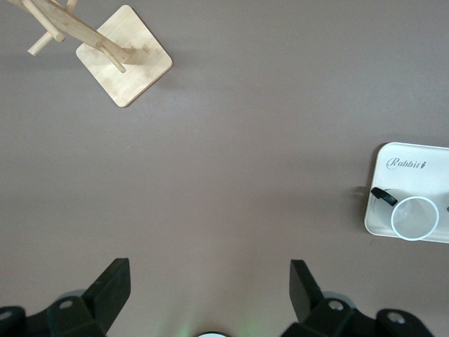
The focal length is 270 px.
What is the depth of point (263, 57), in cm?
59.5
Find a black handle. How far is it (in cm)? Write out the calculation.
Position in the image: (379, 193)
Edge pixels: (372, 190), (396, 202)
Size in the image = √((396 − 372)² + (202 − 190)²) = 27 px
True size ≈ 5.4 cm
Depth = focal length × true size ÷ size in the image = 270 × 5.4 ÷ 27 = 54.0 cm
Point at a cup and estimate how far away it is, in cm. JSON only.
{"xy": [412, 215], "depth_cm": 63.2}
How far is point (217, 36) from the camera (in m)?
0.592
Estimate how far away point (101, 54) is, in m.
0.598
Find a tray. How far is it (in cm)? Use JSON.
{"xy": [415, 168], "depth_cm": 62.1}
